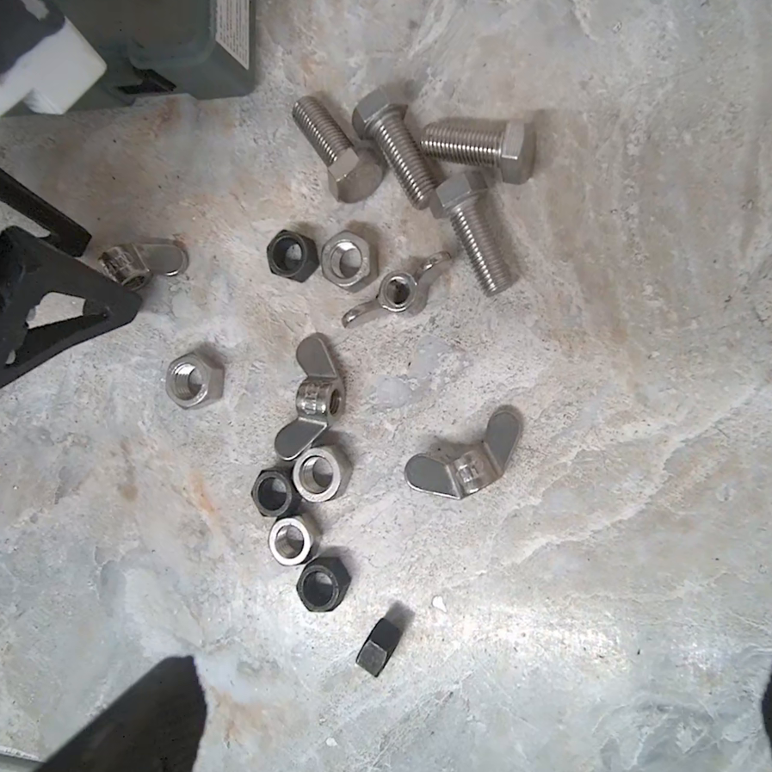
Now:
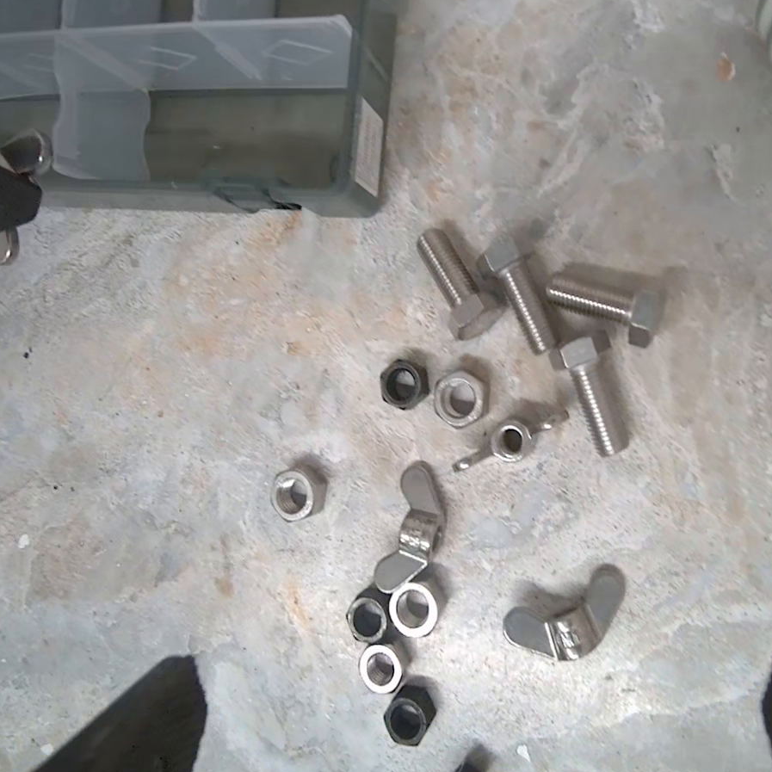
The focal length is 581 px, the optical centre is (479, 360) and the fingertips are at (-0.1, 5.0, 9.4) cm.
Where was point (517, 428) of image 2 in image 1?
[403, 278]
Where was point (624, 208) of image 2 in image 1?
[492, 59]
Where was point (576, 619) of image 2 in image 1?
[474, 455]
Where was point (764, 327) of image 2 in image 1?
[631, 156]
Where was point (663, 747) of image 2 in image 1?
[570, 573]
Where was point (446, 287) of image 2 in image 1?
[323, 150]
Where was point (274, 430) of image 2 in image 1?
[167, 325]
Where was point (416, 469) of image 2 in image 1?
[312, 341]
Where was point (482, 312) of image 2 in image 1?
[358, 166]
